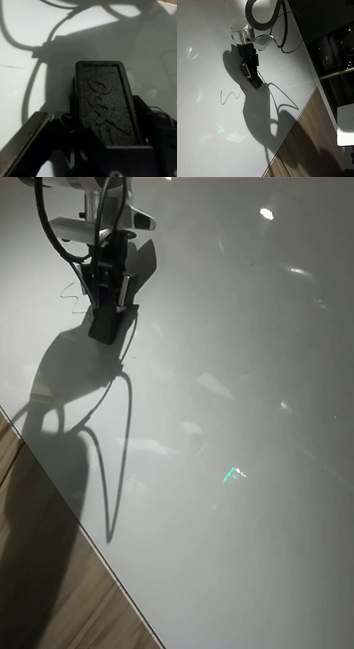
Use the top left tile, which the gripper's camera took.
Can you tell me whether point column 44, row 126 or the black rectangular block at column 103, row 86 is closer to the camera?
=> Point column 44, row 126.
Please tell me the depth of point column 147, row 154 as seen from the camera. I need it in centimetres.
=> Around 9.5 cm.
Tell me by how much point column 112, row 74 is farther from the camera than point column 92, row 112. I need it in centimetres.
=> Around 2.6 cm.
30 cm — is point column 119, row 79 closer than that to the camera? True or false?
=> True.
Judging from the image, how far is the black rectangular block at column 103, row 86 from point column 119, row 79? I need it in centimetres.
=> Around 1.8 cm.
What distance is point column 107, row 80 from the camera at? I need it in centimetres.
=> Around 16.1 cm.
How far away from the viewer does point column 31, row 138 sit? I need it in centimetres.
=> Around 9.6 cm.
